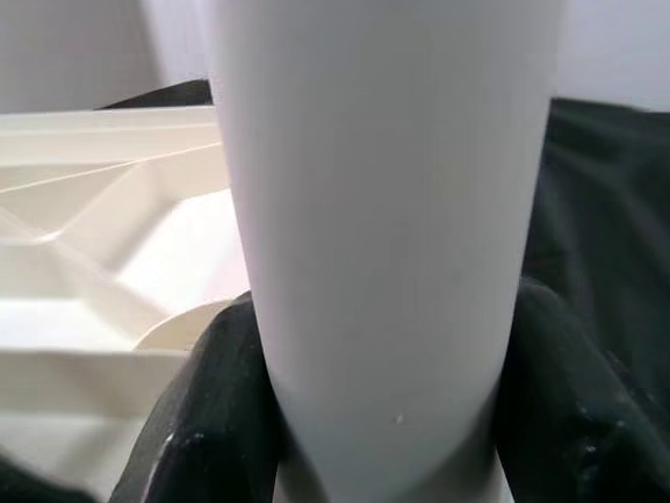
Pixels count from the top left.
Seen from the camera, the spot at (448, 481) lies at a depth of 2.5 inches.
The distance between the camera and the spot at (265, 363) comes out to 2.6 inches.
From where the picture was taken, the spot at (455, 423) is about 2.4 inches away.
